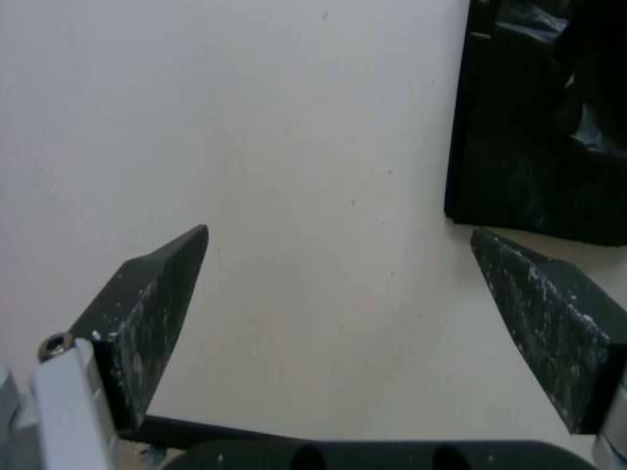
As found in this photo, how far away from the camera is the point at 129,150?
67.8 cm

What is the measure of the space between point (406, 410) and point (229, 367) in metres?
0.391

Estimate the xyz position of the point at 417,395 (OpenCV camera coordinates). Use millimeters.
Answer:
(216, 246, 656)

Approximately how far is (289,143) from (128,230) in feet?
1.319

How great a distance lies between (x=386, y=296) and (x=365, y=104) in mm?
280

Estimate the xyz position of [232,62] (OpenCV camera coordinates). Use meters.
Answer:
(-0.154, -0.251, 0.605)

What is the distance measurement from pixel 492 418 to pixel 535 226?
0.307 m

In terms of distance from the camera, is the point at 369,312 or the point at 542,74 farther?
the point at 369,312

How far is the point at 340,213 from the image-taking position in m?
0.618

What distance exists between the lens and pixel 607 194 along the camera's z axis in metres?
0.489

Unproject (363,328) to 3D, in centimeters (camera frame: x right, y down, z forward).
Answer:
(10.3, 13.9, 65.3)

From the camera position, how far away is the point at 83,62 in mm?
659

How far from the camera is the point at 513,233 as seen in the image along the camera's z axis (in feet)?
1.746

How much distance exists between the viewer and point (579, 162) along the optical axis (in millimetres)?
483

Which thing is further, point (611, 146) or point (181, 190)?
point (181, 190)

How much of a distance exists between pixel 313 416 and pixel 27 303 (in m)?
0.676

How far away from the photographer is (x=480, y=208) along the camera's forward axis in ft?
1.744

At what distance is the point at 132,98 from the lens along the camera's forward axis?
2.150 feet

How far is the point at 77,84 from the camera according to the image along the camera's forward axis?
0.671 m

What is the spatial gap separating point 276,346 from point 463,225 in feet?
1.364
